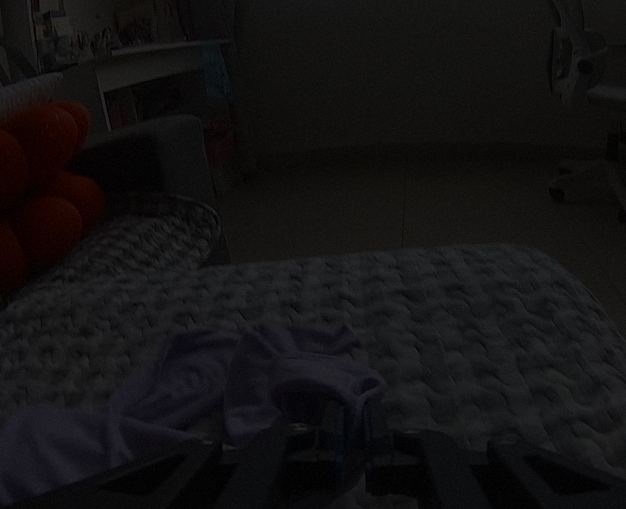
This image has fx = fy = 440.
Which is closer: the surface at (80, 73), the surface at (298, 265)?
Looks like the surface at (298, 265).

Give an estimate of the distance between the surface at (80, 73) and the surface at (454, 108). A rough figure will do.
approx 151 cm

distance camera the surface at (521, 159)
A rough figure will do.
Approximately 184 cm.

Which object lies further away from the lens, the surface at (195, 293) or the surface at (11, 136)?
The surface at (11, 136) sits farther back.

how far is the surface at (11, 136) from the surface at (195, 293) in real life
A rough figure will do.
Around 39 cm, point to point.

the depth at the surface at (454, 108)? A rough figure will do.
That's 182 cm.

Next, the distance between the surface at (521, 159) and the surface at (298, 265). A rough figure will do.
About 179 cm apart.

